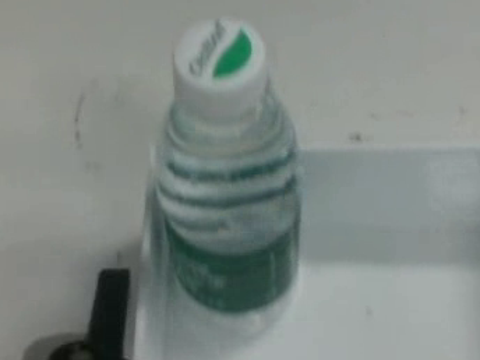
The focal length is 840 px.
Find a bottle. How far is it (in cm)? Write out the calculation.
Location: (226, 189)
Opposite edges: (157, 170), (296, 162)
Apparent size = sqrt((296 - 157)**2 + (170 - 162)**2) = 139 px
True size ~ 5.5 cm
Distance from the camera = focal length * true size / apparent size = 840 * 5.5 / 139 = 33.2 cm
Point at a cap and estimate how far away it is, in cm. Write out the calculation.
Location: (221, 74)
Opposite edges: (220, 18), (220, 120)
Apparent size = 120 - 18 = 102 px
True size ~ 3.5 cm
Distance from the camera = focal length * true size / apparent size = 840 * 3.5 / 102 = 28.8 cm
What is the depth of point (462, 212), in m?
0.429
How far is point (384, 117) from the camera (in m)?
0.490
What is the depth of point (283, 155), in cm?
32.2
